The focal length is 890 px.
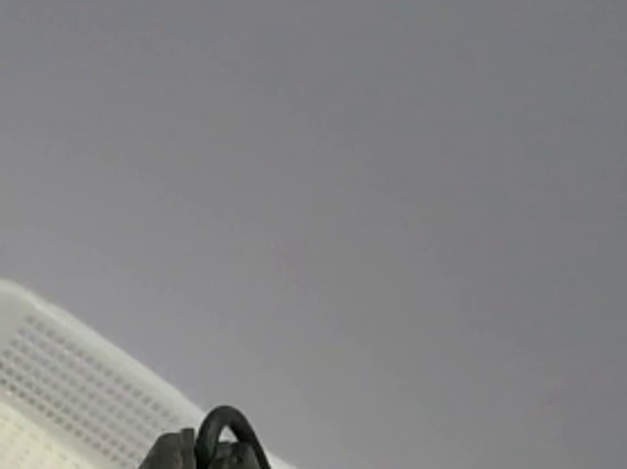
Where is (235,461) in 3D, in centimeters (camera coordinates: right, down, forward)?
(-1.1, 3.3, 12.4)

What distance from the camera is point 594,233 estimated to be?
2.073 feet

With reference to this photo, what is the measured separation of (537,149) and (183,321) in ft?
1.037

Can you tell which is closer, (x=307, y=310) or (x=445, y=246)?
(x=445, y=246)

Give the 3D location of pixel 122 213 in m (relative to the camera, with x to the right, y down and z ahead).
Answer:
(-0.152, -0.017, 0.704)

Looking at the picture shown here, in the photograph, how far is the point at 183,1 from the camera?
0.614m

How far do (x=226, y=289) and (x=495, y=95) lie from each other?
25.8 cm

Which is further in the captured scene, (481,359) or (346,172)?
(481,359)

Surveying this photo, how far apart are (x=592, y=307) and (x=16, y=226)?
1.514 ft

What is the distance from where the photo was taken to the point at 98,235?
0.719m

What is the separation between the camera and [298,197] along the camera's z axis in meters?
0.666

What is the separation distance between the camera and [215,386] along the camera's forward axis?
0.770 meters

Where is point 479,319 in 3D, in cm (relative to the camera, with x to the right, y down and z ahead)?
(12.6, 6.6, 68.3)

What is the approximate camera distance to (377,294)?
69.0 centimetres

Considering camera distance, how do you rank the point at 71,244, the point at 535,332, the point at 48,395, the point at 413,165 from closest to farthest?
the point at 413,165
the point at 535,332
the point at 71,244
the point at 48,395

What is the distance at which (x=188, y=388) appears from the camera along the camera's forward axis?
0.776m

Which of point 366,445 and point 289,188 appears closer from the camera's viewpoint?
point 289,188

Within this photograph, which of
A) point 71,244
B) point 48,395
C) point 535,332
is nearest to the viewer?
point 535,332

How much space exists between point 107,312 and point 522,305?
1.129 ft

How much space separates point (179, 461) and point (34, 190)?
62.6 cm

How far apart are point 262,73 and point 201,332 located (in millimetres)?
233

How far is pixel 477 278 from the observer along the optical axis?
2.187ft

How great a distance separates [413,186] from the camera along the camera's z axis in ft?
2.111
